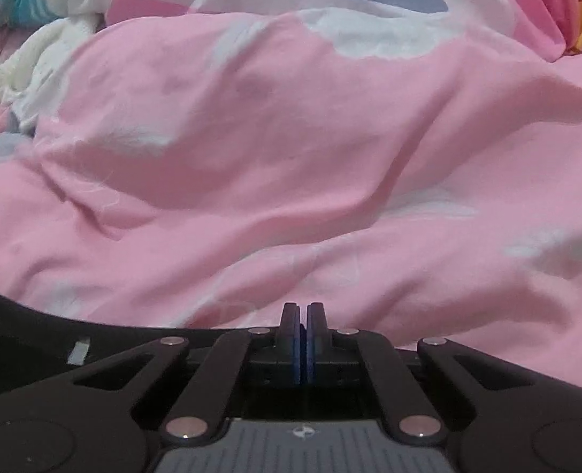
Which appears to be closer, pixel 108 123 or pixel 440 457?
pixel 440 457

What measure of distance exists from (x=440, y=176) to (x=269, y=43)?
0.427 feet

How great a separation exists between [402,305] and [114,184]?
0.209 meters

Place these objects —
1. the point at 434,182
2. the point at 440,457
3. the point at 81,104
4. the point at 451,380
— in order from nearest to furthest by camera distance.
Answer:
the point at 440,457 < the point at 451,380 < the point at 434,182 < the point at 81,104

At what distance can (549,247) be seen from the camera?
0.536ft

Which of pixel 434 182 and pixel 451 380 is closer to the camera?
pixel 451 380

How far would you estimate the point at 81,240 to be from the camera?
9.67 inches

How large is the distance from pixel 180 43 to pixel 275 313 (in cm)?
19.8

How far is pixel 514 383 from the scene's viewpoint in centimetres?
7.3

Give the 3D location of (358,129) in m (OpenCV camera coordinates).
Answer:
(0.036, -0.057, 0.207)

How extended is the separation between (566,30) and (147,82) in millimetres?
482

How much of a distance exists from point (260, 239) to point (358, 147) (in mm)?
71

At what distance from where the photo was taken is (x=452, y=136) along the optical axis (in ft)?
0.647

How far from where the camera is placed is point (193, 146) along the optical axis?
0.241 m

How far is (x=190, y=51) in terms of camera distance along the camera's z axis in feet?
0.814

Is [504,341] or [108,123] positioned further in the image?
[108,123]

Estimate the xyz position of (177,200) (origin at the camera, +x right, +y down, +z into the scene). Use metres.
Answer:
(-0.074, -0.023, 0.254)

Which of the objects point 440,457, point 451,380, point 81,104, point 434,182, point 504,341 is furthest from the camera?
point 81,104

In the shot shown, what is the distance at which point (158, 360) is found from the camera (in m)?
0.083

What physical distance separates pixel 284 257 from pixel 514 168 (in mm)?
133

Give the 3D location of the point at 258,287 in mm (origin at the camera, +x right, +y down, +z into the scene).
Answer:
(-16, 24, 190)

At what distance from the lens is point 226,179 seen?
0.241m

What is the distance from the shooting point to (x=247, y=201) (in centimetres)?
23.2
